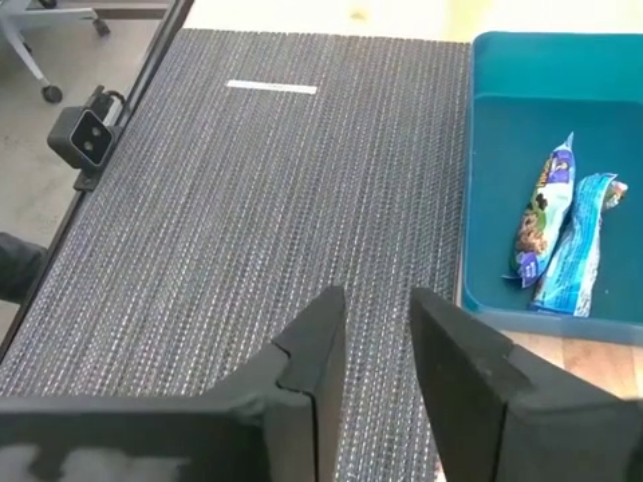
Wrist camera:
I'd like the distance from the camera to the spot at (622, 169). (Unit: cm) roughly 37 cm
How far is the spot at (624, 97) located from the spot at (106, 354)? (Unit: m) roughly 0.51 m
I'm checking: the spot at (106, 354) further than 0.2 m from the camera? yes
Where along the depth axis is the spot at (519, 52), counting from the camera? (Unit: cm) roughly 38 cm
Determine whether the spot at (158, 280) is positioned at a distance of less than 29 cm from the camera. no
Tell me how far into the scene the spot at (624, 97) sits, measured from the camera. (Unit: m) roughly 0.39 m
